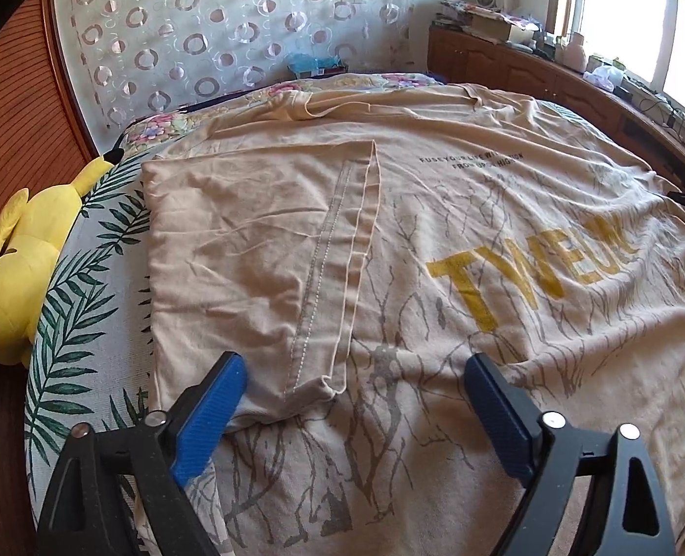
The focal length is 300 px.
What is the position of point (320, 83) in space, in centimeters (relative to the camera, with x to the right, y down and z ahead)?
(-10.0, -83.7, 110.7)

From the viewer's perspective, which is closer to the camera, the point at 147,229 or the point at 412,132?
the point at 147,229

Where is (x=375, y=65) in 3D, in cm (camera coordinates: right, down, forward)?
(21.4, -146.2, 169.7)

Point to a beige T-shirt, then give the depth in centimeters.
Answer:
[460, 224], 16.3 centimeters

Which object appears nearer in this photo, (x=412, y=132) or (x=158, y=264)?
(x=158, y=264)

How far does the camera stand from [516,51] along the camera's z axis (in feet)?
3.474

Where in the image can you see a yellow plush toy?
[19,263]

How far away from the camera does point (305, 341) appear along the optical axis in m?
0.121

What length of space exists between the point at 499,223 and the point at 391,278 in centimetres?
8.1

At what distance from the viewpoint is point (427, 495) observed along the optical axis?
83 millimetres

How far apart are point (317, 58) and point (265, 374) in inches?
80.82

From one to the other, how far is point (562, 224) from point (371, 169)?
0.453 feet

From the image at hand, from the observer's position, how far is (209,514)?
7.6 cm

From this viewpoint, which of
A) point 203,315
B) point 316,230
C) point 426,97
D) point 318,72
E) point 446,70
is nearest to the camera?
point 203,315

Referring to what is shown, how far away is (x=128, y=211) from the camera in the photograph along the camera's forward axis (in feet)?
0.644

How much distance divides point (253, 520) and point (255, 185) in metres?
0.187

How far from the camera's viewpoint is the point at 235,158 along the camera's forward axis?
0.699 feet

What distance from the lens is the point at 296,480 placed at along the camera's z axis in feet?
0.290

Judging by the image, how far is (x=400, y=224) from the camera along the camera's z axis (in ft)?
0.539
